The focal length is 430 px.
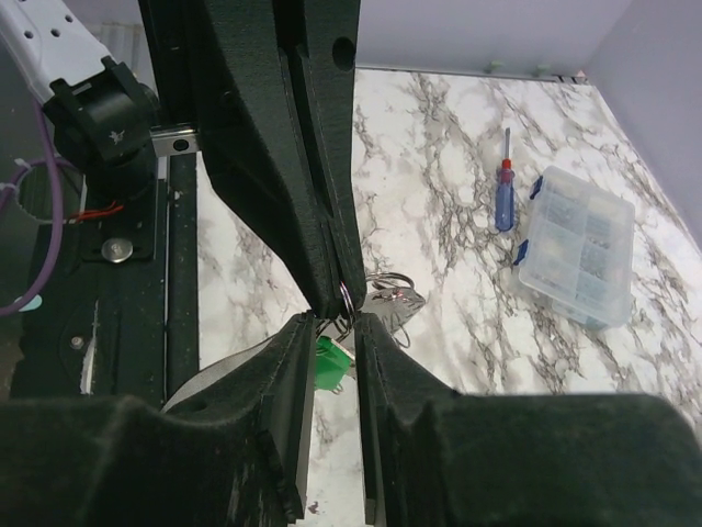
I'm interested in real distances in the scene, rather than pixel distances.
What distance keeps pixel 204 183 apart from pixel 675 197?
712 mm

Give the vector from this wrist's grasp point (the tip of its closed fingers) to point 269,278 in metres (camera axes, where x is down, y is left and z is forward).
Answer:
(-0.007, 0.088, 0.324)

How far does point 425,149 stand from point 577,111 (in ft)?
1.082

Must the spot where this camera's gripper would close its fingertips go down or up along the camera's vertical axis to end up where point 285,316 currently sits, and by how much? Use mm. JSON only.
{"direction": "down", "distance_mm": 34}

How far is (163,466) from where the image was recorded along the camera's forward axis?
1.77 inches

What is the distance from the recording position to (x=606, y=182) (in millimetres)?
668

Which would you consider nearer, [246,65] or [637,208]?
[246,65]

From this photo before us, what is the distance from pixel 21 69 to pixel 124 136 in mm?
87

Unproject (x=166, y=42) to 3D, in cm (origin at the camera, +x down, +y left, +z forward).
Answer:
(-7.2, 6.0, 13.7)

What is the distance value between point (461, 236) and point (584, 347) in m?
0.198

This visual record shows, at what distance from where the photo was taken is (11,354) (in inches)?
15.14

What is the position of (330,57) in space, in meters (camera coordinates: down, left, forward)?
(-0.063, 0.007, 0.130)

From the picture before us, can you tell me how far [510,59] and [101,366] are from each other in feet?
2.646

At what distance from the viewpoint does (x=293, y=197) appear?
0.133m

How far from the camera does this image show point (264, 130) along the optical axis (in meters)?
0.127

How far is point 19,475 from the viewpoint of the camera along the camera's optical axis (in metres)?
0.030

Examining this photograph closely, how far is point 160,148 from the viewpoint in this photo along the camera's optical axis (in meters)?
0.167

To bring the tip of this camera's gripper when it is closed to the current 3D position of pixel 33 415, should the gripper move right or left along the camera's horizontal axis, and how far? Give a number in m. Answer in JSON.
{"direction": "left", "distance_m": 0.019}

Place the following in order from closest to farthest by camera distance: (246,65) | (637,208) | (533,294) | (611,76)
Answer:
1. (246,65)
2. (533,294)
3. (637,208)
4. (611,76)

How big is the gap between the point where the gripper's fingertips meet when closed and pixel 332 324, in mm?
3

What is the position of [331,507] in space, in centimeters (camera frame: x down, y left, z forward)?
(21.4, 2.0, 37.9)

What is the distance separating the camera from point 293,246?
0.473ft

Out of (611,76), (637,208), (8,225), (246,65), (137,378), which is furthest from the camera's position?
(611,76)

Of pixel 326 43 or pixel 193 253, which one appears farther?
pixel 193 253

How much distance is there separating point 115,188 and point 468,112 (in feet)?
1.693

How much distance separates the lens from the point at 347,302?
14.5 centimetres

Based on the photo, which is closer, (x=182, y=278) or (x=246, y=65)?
(x=246, y=65)
